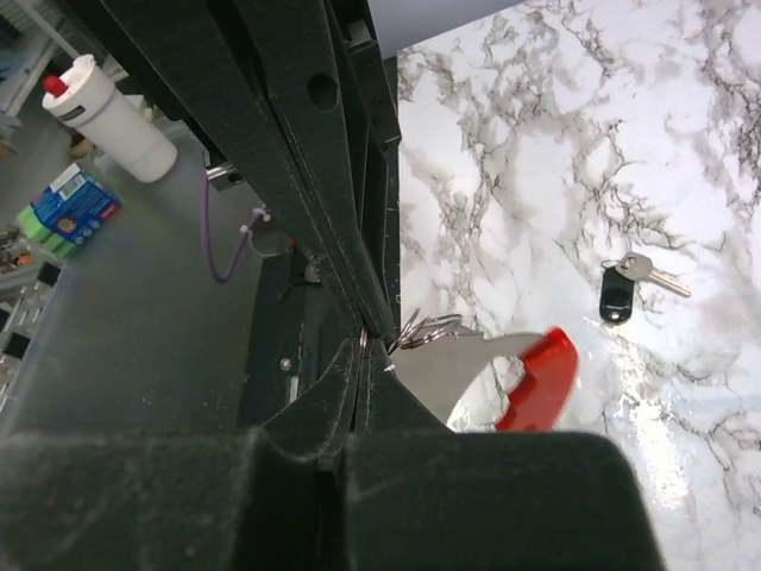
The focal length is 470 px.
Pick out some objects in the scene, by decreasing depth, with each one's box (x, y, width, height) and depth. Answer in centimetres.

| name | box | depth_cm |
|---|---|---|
| white bottle | [43, 55, 134, 128] | 59.2 |
| silver key | [615, 252, 76, 45] | 35.4 |
| black key tag | [599, 266, 36, 59] | 34.9 |

